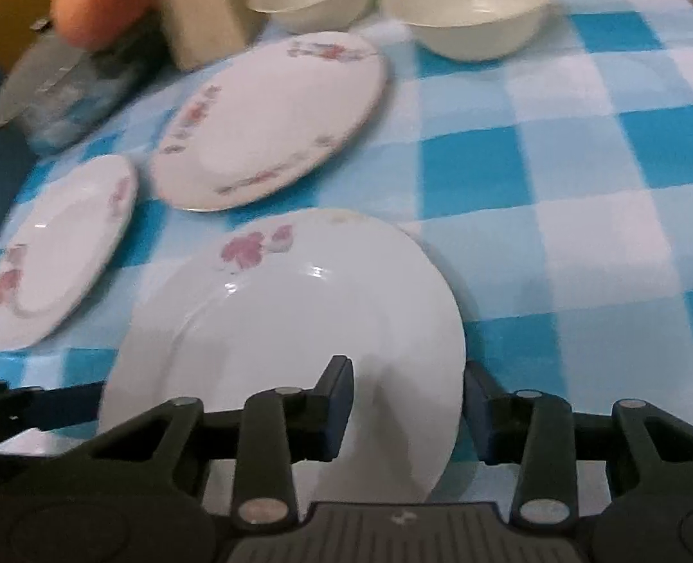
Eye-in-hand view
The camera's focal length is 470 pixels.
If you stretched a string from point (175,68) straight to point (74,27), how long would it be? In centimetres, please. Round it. About 14 centimetres.
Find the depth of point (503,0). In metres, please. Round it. About 0.28 metres.
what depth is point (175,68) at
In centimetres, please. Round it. About 43 centimetres.
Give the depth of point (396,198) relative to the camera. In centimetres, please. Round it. About 24 centimetres.
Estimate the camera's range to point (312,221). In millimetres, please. About 225 millimetres.
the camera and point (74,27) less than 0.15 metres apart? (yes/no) No.
